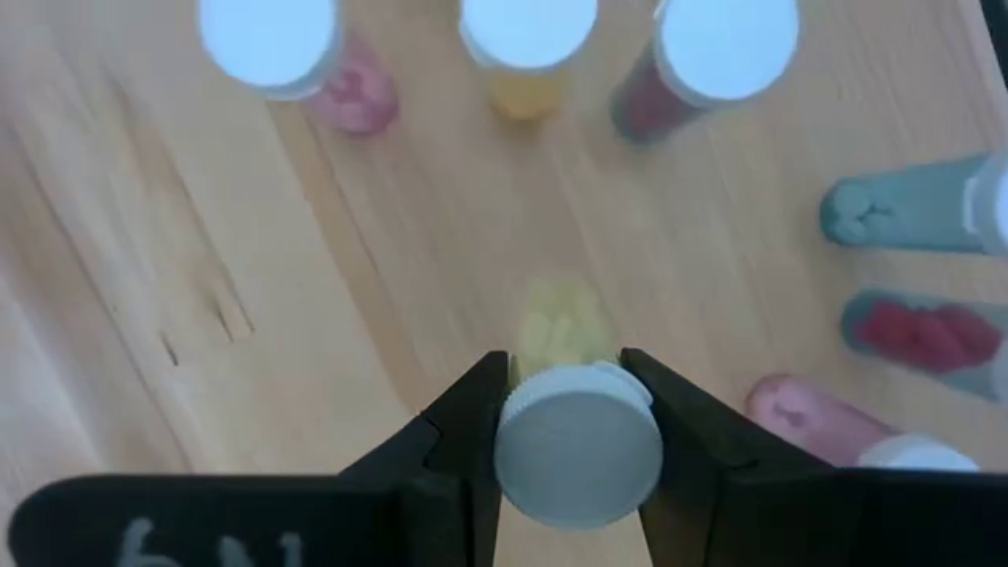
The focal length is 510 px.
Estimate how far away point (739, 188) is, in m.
0.16
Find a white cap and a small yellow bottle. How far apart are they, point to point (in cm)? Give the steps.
White cap: pixel (578, 435), depth ~ 7.8 cm
Small yellow bottle: pixel (523, 33), depth ~ 9.6 cm
Gap in the image plane ~ 7.1 cm
Depth gap = 9.6 - 7.8 = 1.8 cm
Straight-line distance = sqrt(gap in the image plane**2 + depth gap**2) = sqrt(7.1**2 + 1.8**2) = 7.3 cm
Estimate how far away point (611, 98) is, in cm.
15.7
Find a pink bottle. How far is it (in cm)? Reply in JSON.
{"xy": [277, 41], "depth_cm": 9.7}
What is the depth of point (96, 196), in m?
0.21
